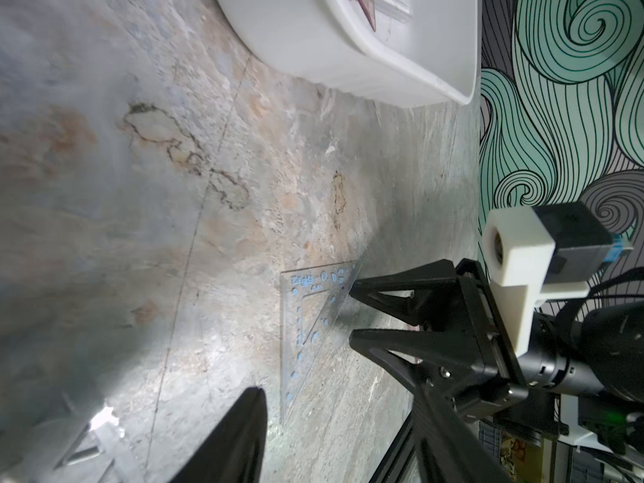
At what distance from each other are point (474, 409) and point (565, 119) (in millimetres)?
627

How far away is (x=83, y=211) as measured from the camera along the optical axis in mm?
96

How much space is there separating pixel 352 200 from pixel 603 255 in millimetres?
150

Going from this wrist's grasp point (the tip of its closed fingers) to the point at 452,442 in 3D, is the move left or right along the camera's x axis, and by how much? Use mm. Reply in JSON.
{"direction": "right", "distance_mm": 26}

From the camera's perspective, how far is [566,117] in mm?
523

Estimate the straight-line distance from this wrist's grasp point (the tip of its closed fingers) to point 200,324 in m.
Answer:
0.071

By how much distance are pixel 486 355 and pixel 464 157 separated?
41.3cm

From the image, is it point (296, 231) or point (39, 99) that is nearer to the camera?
point (39, 99)

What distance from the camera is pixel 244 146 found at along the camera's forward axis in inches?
5.52

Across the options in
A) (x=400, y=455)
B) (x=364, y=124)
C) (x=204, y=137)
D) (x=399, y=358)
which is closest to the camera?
(x=204, y=137)

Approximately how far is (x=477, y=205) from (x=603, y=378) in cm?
47.9

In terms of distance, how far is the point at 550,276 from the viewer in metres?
0.134

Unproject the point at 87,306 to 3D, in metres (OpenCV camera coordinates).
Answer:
(-0.079, 0.021, 0.097)

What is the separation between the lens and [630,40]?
1.480 feet

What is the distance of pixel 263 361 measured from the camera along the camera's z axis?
6.05 inches

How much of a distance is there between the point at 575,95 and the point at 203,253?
0.732 metres

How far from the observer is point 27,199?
87 millimetres

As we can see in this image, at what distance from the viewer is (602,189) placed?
0.508m

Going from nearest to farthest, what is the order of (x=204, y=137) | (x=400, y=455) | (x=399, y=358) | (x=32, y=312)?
(x=32, y=312), (x=204, y=137), (x=399, y=358), (x=400, y=455)

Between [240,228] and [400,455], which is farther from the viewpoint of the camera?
[400,455]

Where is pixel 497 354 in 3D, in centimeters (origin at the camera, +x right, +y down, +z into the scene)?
(11.4, 6.9, 16.7)

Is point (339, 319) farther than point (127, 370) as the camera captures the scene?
Yes

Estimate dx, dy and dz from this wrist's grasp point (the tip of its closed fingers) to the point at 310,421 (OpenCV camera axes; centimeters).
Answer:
(-1.4, 6.4, 9.2)

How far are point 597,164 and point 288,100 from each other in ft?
2.202

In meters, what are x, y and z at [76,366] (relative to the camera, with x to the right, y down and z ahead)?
(-0.082, 0.039, 0.095)

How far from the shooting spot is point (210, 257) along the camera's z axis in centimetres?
12.9

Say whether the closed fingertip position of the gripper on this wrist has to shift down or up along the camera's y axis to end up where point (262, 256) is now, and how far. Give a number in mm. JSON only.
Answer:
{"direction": "up", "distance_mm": 44}
